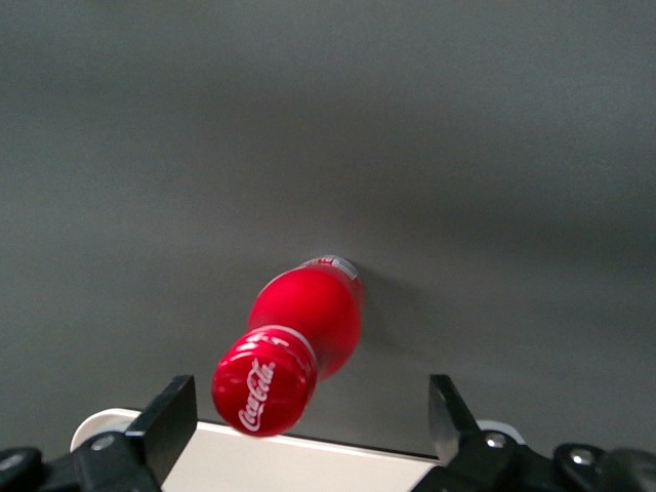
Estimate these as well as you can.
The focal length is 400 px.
depth at the point at (375, 299) (mm): 290
dark grey table (x, y): (328, 134)
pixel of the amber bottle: no amber bottle in view
